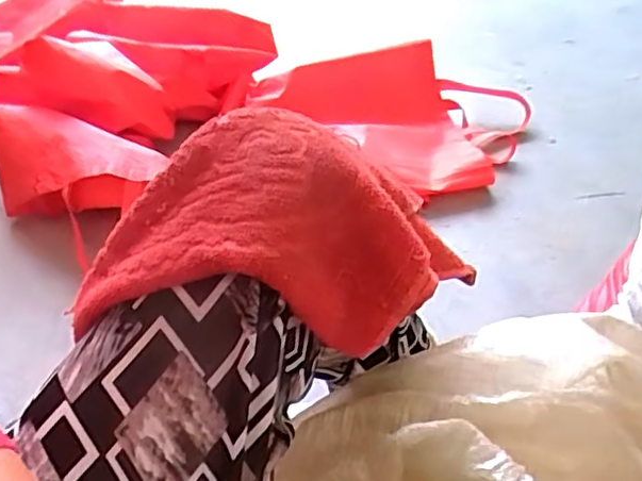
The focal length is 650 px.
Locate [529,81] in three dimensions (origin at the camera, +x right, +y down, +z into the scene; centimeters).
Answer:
(44.9, -34.4, 144.2)

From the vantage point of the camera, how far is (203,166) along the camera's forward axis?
0.412 metres

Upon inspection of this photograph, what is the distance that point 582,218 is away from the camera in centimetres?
111.0

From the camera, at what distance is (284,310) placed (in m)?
0.394

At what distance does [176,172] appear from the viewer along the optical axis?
16.42 inches

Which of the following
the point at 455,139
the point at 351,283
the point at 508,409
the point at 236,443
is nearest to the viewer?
the point at 236,443

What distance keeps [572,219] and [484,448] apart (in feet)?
2.413

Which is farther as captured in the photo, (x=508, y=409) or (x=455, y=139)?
(x=455, y=139)

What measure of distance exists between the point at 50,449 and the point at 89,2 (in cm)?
131.9

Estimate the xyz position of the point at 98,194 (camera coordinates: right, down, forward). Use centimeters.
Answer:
(-32.5, -6.8, 93.4)

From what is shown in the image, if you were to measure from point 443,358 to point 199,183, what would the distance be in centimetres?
25.7

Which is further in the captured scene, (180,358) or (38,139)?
(38,139)

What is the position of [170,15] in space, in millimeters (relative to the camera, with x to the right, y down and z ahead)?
(-306, -459, 1312)

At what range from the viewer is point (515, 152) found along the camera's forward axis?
1197 millimetres

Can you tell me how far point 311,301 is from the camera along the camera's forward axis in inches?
15.43

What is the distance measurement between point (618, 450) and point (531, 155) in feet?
2.492

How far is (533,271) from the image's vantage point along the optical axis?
3.173ft

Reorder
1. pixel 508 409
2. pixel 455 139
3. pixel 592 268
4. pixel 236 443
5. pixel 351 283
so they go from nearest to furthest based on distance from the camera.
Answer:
1. pixel 236 443
2. pixel 351 283
3. pixel 508 409
4. pixel 592 268
5. pixel 455 139

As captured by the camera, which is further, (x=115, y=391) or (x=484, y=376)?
(x=484, y=376)

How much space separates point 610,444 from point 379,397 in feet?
0.588

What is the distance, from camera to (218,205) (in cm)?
38.8

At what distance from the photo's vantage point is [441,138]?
116.8 centimetres

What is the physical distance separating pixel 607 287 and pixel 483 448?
46.1 cm
